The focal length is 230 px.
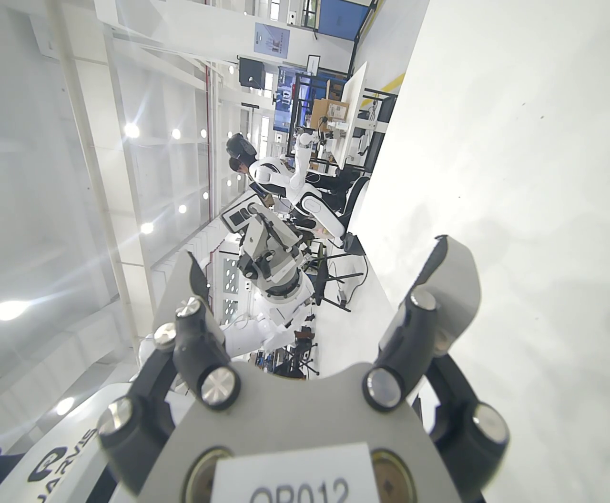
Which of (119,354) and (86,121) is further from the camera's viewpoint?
(119,354)

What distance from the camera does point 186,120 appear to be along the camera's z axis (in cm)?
464.4

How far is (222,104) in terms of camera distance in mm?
5393

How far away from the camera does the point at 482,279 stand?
0.202 metres

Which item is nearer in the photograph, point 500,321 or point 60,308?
point 500,321

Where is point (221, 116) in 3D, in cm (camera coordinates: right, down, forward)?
(-222.3, -323.1, 550.9)

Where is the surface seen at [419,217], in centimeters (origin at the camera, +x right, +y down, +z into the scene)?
(16.9, -3.5, 32.3)

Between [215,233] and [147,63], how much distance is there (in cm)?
356.5

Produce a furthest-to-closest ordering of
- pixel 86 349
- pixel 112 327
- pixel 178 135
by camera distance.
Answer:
pixel 178 135, pixel 112 327, pixel 86 349

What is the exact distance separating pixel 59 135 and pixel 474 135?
4523 millimetres

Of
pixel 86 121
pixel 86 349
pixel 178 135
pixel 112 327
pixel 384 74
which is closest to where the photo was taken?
pixel 384 74

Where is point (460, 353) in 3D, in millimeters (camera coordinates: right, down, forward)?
(150, 110, 210)

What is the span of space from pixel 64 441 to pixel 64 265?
423.1 cm

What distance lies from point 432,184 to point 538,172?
0.137 m

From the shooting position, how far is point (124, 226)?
3.628 meters

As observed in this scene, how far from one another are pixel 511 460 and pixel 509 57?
1.153ft

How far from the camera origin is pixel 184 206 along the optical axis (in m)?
4.895

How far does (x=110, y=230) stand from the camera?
356.3cm

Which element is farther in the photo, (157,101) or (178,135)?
(178,135)

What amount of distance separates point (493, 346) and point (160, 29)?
6.076 metres

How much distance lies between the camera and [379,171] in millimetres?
519

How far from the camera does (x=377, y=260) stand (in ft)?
1.452

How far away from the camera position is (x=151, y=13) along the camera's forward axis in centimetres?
359.3
